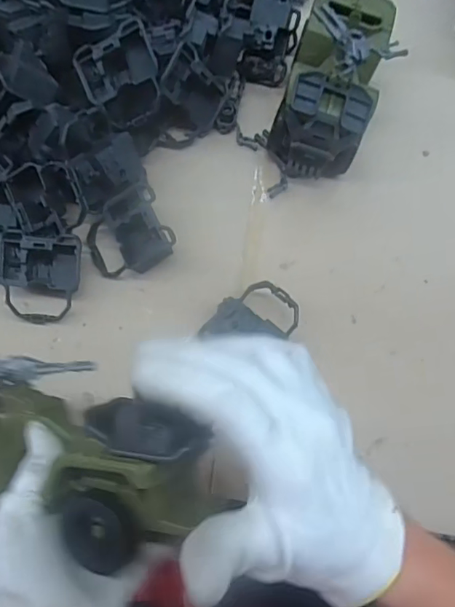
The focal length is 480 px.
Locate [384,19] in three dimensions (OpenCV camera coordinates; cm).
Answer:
(14.3, -25.8, 51.9)

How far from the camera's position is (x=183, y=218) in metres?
0.465

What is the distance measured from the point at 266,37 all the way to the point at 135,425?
0.437 meters

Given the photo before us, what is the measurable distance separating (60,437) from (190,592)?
0.466 feet

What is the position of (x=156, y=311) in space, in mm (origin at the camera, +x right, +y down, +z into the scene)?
(-65, 10, 432)

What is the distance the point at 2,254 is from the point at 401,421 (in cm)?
36.4

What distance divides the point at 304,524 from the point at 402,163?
0.418 meters

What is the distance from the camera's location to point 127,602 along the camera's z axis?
234 mm

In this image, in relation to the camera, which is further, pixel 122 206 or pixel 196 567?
pixel 122 206

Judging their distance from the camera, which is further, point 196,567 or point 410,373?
point 410,373

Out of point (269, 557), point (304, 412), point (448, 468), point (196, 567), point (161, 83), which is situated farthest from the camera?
point (161, 83)

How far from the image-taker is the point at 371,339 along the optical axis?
1.425 ft

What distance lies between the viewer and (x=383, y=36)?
0.516 meters

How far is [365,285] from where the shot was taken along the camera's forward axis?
0.459 m

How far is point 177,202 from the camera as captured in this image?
1.556 feet

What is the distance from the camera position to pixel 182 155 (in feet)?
1.662

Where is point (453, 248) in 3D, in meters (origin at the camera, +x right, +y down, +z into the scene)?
(0.207, -0.045, 0.484)

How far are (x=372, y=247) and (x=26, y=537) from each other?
382mm

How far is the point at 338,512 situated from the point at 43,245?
325mm

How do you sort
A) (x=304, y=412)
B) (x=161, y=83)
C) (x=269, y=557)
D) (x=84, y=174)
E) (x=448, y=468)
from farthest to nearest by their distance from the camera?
1. (x=161, y=83)
2. (x=84, y=174)
3. (x=448, y=468)
4. (x=304, y=412)
5. (x=269, y=557)

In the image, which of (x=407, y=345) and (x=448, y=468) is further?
(x=407, y=345)

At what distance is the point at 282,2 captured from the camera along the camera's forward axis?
54.2cm

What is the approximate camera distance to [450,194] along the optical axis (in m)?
0.514
